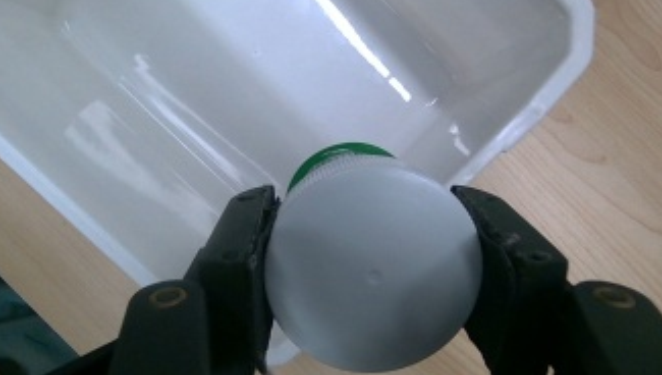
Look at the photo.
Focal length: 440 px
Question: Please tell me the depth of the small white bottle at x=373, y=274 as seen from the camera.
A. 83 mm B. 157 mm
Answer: A

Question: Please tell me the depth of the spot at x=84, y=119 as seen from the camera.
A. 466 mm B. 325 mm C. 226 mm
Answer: C

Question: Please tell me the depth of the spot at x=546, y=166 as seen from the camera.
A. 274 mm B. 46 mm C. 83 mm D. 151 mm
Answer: A

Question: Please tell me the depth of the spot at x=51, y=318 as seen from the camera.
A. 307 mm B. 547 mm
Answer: A

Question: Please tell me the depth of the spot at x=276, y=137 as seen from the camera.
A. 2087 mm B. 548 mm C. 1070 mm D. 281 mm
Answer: D

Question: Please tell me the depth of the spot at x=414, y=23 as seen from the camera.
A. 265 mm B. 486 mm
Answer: A

